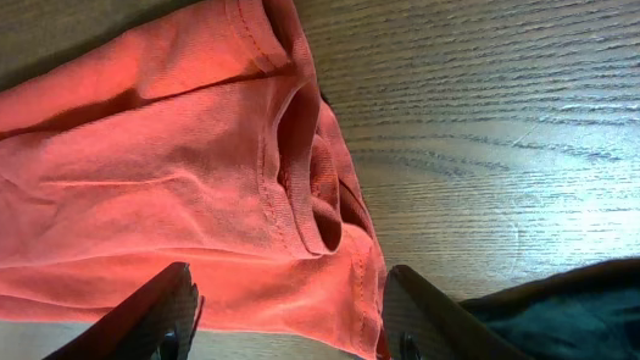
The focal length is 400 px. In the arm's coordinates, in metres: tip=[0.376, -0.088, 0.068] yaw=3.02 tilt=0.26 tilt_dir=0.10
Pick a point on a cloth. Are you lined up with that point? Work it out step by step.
Cloth: pixel (157, 158)
Going straight down, the gripper lands at: (315, 199)
Gap right in the image ≈ -0.073 m
Gap up in the image ≈ -0.011 m (as if seen from straight overhead; perspective puts the point's pixel above the landing spot)
Image right, in the arm's axes = (cos(yaw), sin(yaw)) = (cos(3.02), sin(3.02)) = (-0.993, 0.121)
Image up, in the arm's axes = (-sin(yaw), cos(yaw)) = (-0.121, -0.993)
Move = gap right * image right + gap up * image up = -0.073 * (-0.993, 0.121) + (-0.011) * (-0.121, -0.993) = (0.074, 0.002) m
Goal = tip + move = (0.376, -0.088) + (0.074, 0.002) = (0.450, -0.086) m
Distance to move = sqrt(0.074^2 + 0.002^2) = 0.074 m
Lined up (within 0.02 m)? 0.074 >= 0.02, so no
